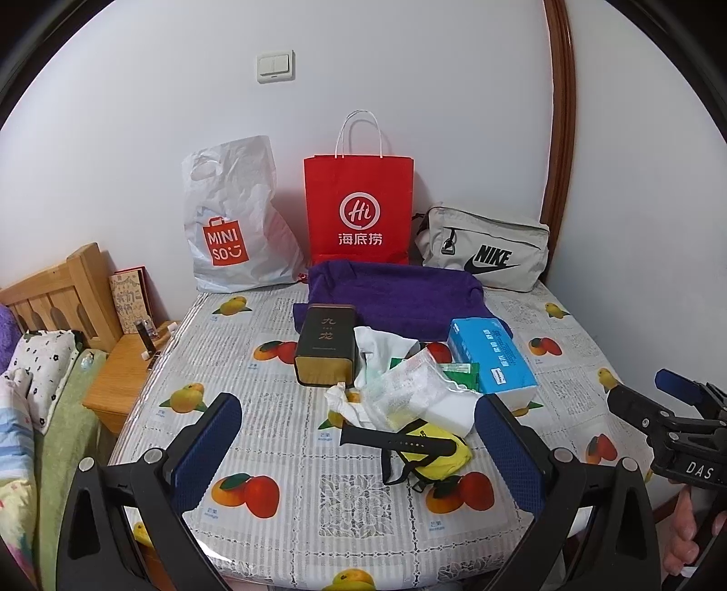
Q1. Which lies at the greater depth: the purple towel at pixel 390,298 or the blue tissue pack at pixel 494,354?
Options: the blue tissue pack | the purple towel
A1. the purple towel

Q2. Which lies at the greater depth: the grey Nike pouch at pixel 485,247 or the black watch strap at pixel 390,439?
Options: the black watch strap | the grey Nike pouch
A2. the grey Nike pouch

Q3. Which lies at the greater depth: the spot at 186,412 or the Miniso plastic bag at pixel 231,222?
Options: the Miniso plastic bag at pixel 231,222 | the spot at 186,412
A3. the Miniso plastic bag at pixel 231,222

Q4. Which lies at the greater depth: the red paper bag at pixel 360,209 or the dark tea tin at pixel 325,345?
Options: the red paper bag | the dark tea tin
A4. the red paper bag

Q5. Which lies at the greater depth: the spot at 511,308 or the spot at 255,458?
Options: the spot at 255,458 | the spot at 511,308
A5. the spot at 511,308

